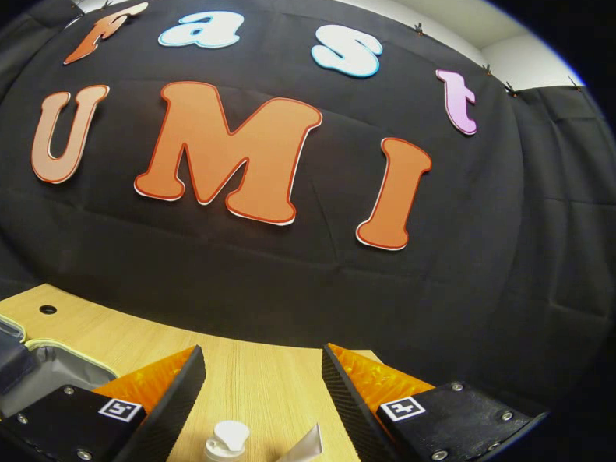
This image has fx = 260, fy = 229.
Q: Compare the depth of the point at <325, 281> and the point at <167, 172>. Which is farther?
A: The point at <325, 281>, by depth.
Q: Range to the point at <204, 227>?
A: Roughly 18.6 in from the viewpoint.
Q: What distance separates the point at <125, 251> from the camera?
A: Estimated at 17.5 in.
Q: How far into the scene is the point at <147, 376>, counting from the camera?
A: 3.2 in from the camera.
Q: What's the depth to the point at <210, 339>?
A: About 21.0 in from the camera.
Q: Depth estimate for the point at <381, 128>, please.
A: It's about 20.5 in away.
